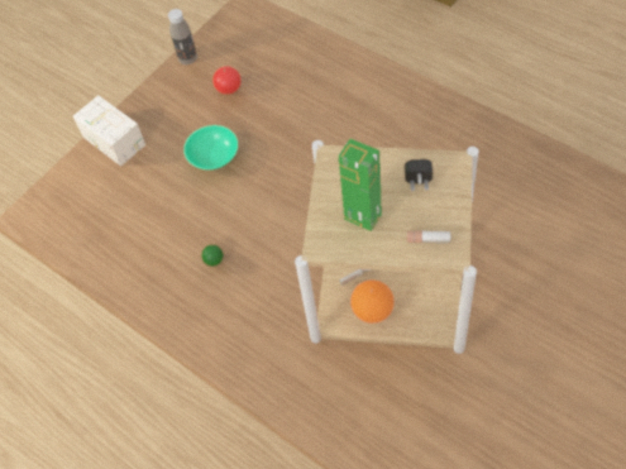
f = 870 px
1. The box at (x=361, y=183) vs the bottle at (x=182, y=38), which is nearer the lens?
box
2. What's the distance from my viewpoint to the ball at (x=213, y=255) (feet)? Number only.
5.4
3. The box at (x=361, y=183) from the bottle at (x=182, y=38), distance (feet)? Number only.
2.7
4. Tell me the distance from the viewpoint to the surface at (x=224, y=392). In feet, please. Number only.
5.1
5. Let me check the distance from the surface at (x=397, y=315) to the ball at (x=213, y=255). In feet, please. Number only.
1.2
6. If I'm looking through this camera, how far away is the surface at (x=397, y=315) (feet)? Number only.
5.2
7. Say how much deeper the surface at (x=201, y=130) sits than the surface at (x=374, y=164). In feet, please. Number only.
1.9
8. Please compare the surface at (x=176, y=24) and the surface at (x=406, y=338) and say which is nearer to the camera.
surface at (x=406, y=338)
